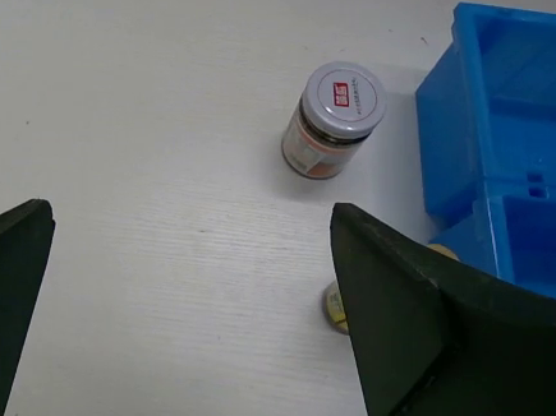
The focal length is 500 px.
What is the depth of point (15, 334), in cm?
12.5
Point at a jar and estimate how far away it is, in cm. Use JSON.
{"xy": [341, 106], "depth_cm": 36.9}
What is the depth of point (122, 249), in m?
0.413
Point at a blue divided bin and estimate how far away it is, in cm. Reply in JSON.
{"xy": [520, 104], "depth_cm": 48.6}
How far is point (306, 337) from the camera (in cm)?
39.2
